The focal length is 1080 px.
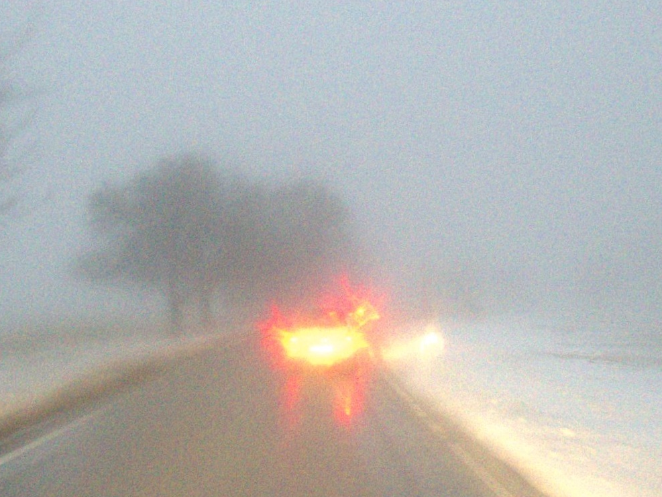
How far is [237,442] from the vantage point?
11.7 m

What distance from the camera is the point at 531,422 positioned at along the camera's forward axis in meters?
12.9

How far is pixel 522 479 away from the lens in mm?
9220

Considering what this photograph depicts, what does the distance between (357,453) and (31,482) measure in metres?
3.44

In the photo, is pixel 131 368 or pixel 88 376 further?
pixel 131 368

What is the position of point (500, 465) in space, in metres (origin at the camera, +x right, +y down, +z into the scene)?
(1.65, 2.02, 10.48)

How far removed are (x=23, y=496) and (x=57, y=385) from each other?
1035 cm

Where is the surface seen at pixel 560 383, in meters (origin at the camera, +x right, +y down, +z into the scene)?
(4.32, 2.42, 20.29)

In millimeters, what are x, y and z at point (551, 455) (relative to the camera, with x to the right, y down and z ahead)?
(2074, 1850, 10082)

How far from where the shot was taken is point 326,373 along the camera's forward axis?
933 inches

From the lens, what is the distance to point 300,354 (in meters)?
23.8

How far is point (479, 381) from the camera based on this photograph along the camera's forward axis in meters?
20.5

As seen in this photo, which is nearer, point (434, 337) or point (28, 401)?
point (28, 401)

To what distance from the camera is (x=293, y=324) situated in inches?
942

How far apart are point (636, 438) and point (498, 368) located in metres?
12.8

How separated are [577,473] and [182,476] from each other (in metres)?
3.37

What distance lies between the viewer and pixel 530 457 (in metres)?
10.4

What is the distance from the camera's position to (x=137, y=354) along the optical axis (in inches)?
1158

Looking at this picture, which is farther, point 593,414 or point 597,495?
point 593,414

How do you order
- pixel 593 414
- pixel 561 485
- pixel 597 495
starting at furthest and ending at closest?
pixel 593 414, pixel 561 485, pixel 597 495

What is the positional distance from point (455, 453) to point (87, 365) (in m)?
13.6

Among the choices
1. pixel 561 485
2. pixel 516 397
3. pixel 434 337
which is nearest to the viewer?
pixel 561 485

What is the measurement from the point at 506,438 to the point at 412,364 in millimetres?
13625
